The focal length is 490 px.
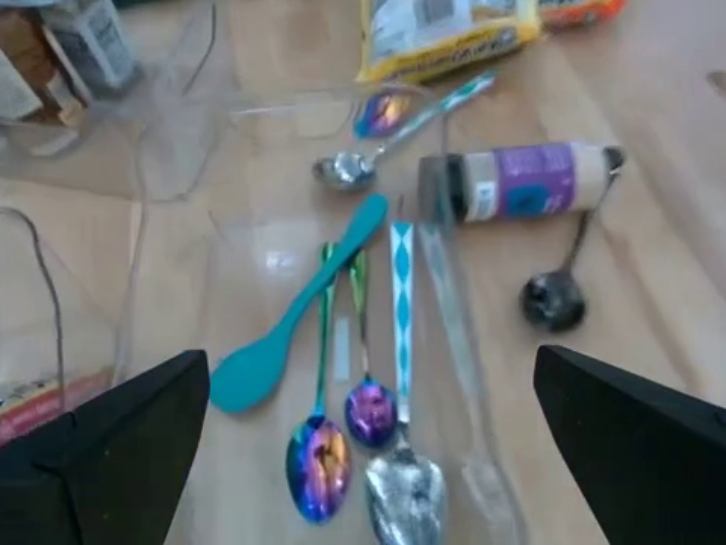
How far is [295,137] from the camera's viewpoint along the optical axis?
0.395 metres

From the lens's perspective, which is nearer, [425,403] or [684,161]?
[425,403]

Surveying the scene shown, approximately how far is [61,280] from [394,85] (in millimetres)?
298

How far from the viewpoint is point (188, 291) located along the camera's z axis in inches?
13.07

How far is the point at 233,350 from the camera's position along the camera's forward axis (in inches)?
12.22

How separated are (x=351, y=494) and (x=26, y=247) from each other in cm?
30.0

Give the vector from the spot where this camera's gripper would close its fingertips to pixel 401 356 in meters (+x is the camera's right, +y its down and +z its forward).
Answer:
(0.022, 0.031, 0.189)

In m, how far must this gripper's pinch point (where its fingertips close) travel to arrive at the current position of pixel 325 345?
0.201

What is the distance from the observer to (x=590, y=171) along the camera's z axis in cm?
32.0

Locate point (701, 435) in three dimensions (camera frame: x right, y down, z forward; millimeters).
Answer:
(45, 22, 69)

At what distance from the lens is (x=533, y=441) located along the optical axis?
0.281m

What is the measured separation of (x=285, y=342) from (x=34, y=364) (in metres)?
0.172

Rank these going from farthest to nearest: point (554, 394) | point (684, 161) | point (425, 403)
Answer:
point (684, 161)
point (425, 403)
point (554, 394)

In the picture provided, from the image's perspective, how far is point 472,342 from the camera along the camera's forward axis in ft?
1.013

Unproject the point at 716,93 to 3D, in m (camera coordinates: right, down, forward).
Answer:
(0.272, -0.139, 0.401)

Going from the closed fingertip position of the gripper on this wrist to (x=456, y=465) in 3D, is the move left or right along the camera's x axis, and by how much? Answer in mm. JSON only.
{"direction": "right", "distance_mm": 50}

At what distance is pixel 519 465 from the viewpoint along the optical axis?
0.275 m

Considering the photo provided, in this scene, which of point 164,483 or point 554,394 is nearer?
point 164,483

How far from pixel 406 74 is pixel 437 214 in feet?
0.451

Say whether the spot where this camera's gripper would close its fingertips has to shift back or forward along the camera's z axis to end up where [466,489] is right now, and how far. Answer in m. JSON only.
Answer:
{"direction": "forward", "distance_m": 0.159}

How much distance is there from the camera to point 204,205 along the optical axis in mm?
367

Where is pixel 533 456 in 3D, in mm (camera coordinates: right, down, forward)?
(93, 102, 277)

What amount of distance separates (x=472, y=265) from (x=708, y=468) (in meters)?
0.270

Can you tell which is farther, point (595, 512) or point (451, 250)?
point (451, 250)

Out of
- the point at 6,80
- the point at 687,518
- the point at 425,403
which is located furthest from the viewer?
the point at 6,80

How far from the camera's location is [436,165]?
1.068 ft
